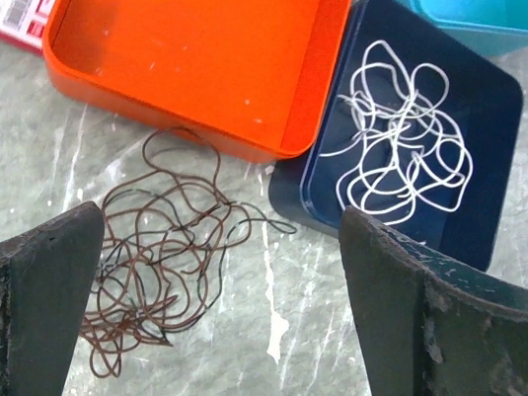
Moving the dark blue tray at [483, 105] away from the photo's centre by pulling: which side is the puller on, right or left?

Right.

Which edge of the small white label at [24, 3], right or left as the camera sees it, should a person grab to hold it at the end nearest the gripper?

Right.

